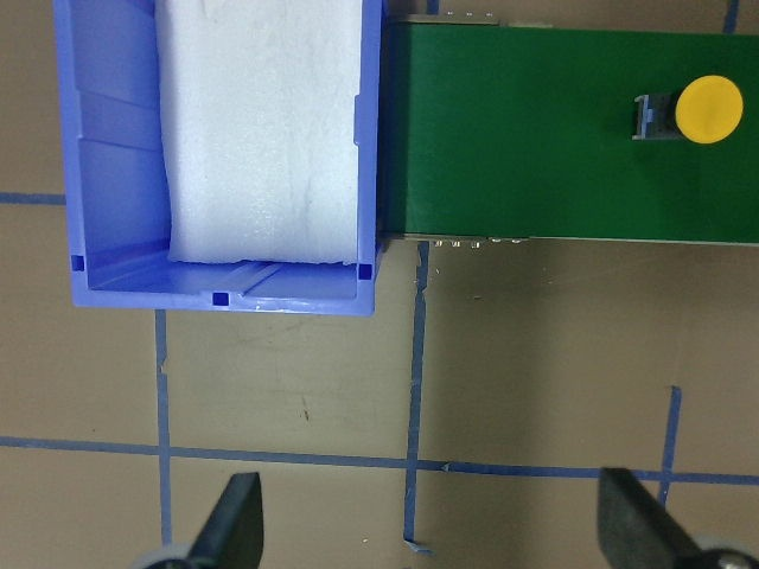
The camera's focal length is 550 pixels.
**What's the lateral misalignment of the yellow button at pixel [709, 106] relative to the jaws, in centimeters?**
Close to 18.2 cm to the right.

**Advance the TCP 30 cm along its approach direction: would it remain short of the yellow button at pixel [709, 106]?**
No

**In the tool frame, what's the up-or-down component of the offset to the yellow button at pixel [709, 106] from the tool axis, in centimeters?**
14.6 cm up relative to the gripper axis.

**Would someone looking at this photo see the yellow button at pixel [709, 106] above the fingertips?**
Yes.

